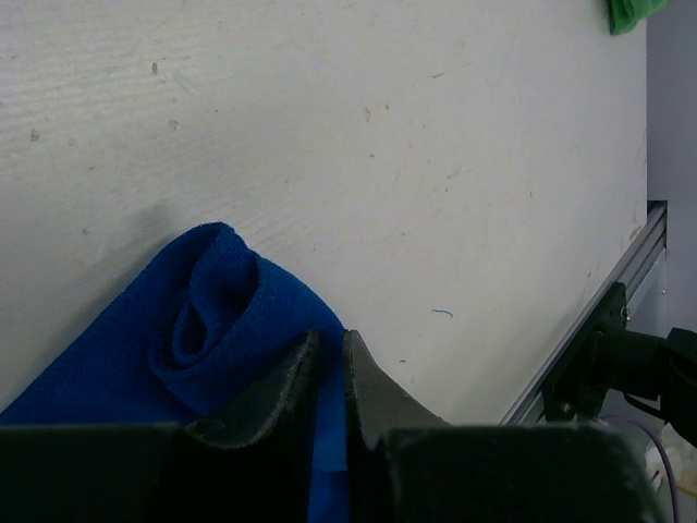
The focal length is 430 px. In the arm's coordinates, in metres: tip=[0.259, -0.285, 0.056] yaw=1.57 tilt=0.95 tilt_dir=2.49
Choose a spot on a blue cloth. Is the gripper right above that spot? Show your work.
Blue cloth: at (211, 313)
Spot straight below the gripper: (331, 334)
Gap right in the image ≈ -0.037 m
Gap up in the image ≈ 0.011 m
Image right, in the arm's axes = (cos(yaw), sin(yaw)) = (cos(1.57), sin(1.57)) = (0.001, 1.000)
Image up, in the arm's axes = (-sin(yaw), cos(yaw)) = (-1.000, 0.001)
Move = gap right * image right + gap up * image up = -0.037 * (0.001, 1.000) + 0.011 * (-1.000, 0.001) = (-0.011, -0.037) m
Target = tip + move = (0.259, -0.285) + (-0.011, -0.037) = (0.248, -0.322) m
Length of the move = sqrt((-0.011)^2 + (-0.037)^2) = 0.039 m
Lined up (within 0.02 m)? 0.039 >= 0.02, so no
